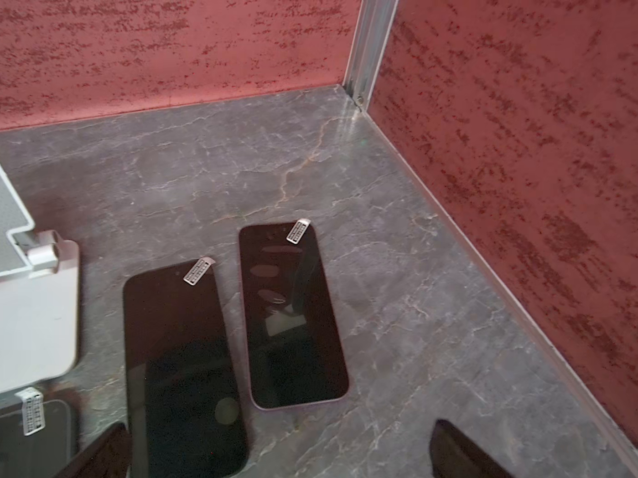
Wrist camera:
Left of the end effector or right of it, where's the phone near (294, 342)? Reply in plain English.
From the hand's current position, the phone near (294, 342) is to the right.
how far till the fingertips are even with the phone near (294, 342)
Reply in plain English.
The remaining forward travel before the fingers are even with the phone near (294, 342) is 11.7 cm.
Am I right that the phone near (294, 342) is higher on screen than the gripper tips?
Yes.
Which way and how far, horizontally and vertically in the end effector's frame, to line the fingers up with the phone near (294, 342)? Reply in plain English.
To line the gripper up with the phone near (294, 342) in its own frame, it should move 1.6 cm to the right and 6.3 cm down.
